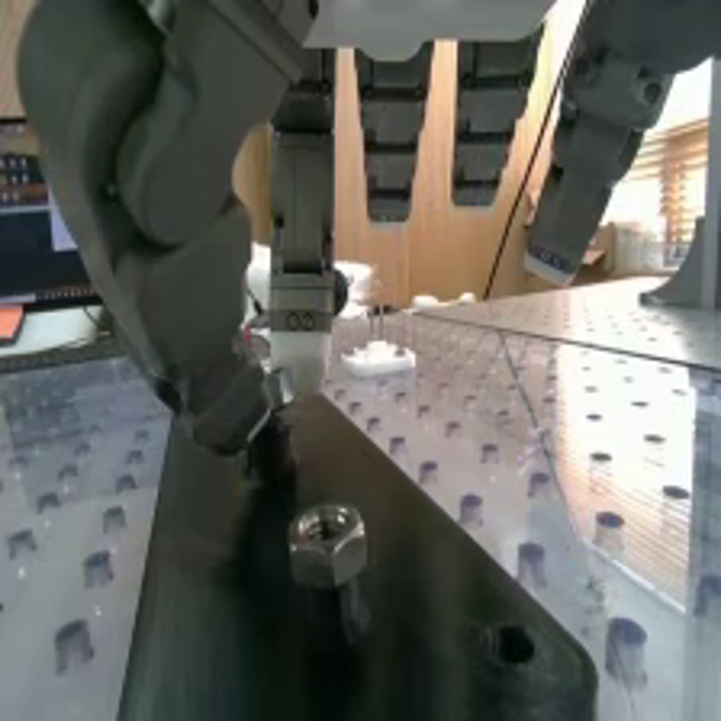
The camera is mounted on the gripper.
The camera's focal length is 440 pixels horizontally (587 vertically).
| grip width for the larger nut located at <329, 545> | 0.012 metres |
